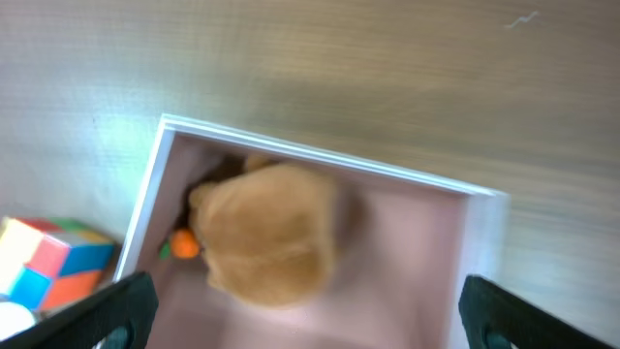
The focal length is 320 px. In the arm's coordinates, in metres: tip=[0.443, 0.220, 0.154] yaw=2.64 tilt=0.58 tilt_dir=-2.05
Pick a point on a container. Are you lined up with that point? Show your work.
Container: at (424, 231)
Where the gripper would land: (310, 257)
Error right in the image ≈ 0.093 m
Error up in the image ≈ 0.013 m
Image right, in the arm's axes = (cos(yaw), sin(yaw)) = (cos(2.64), sin(2.64)) = (-0.877, 0.481)
Image up, in the arm's axes = (-sin(yaw), cos(yaw)) = (-0.481, -0.877)
Move = error right × image right + error up × image up = 0.093 × (-0.877, 0.481) + 0.013 × (-0.481, -0.877) = (-0.088, 0.033) m
New position = tip + move = (0.443, 0.220) + (-0.088, 0.033) = (0.355, 0.253) m
Length of the move = √((-0.088)² + 0.033²) = 0.094 m
Lined up (within 0.02 m)? 0.094 ≥ 0.02, so no
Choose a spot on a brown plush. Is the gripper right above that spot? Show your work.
Brown plush: at (262, 216)
Where the gripper would land: (310, 257)
Error right in the image ≈ -0.029 m
Error up in the image ≈ 0.023 m
Image right, in the arm's axes = (cos(yaw), sin(yaw)) = (cos(2.64), sin(2.64)) = (-0.877, 0.481)
Image up, in the arm's axes = (-sin(yaw), cos(yaw)) = (-0.481, -0.877)
Move = error right × image right + error up × image up = -0.029 × (-0.877, 0.481) + 0.023 × (-0.481, -0.877) = (0.014, -0.034) m
New position = tip + move = (0.443, 0.220) + (0.014, -0.034) = (0.457, 0.186) m
Length of the move = √(0.014² + (-0.034)²) = 0.037 m
Lined up (within 0.02 m)? 0.037 ≥ 0.02, so no
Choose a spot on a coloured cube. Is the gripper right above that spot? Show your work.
Coloured cube: at (54, 252)
Where the gripper would land: (310, 257)
Error right in the image ≈ -0.181 m
Error up in the image ≈ -0.002 m
Image right, in the arm's axes = (cos(yaw), sin(yaw)) = (cos(2.64), sin(2.64)) = (-0.877, 0.481)
Image up, in the arm's axes = (-sin(yaw), cos(yaw)) = (-0.481, -0.877)
Move = error right × image right + error up × image up = -0.181 × (-0.877, 0.481) + (-0.002) × (-0.481, -0.877) = (0.160, -0.085) m
New position = tip + move = (0.443, 0.220) + (0.160, -0.085) = (0.603, 0.135) m
Length of the move = √(0.160² + (-0.085)²) = 0.181 m
Lined up (within 0.02 m)? 0.181 ≥ 0.02, so no
